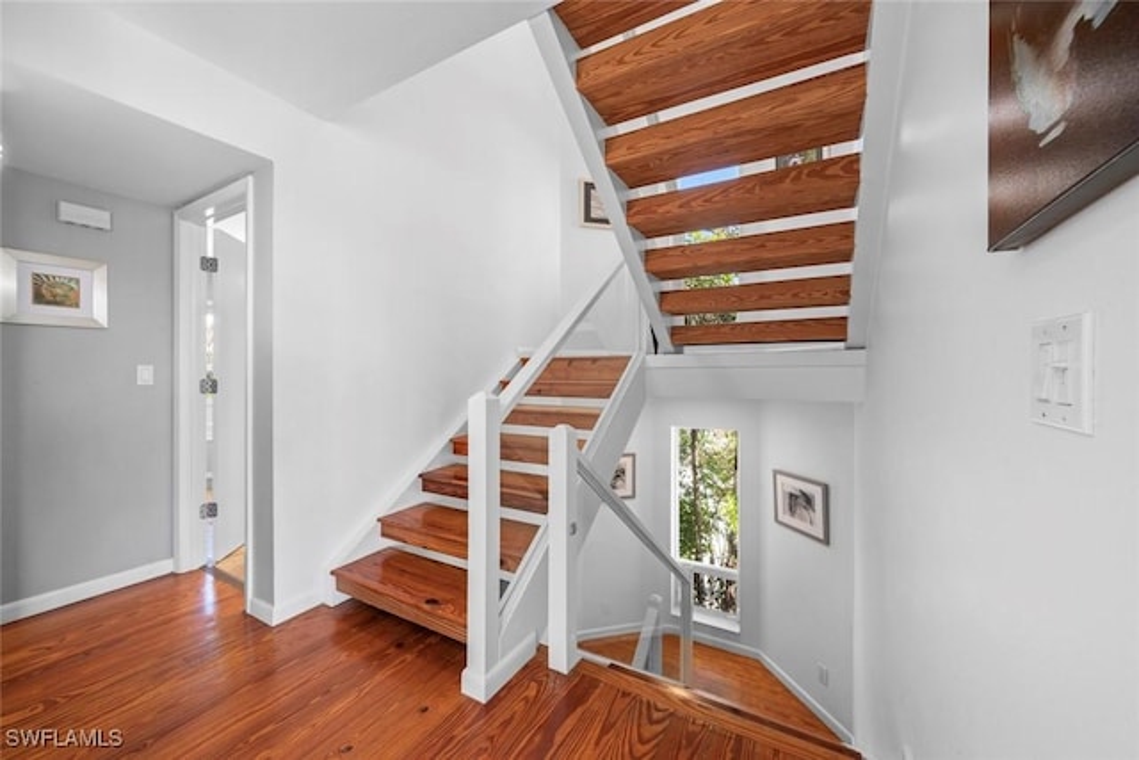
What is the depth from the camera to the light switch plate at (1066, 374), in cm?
63.4
